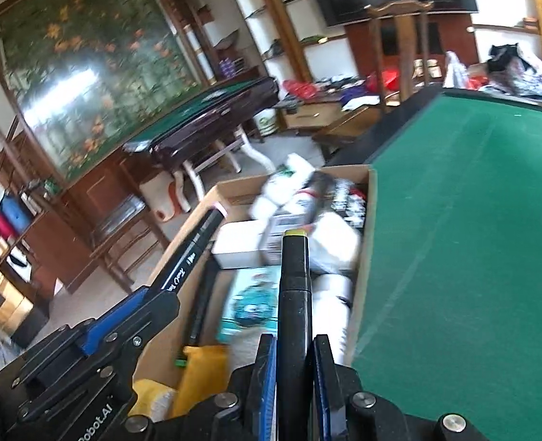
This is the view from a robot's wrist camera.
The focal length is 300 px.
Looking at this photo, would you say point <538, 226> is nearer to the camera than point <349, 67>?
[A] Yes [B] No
A
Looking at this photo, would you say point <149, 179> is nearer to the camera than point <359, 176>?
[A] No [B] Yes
A
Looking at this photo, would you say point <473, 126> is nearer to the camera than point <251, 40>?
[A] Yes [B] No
A
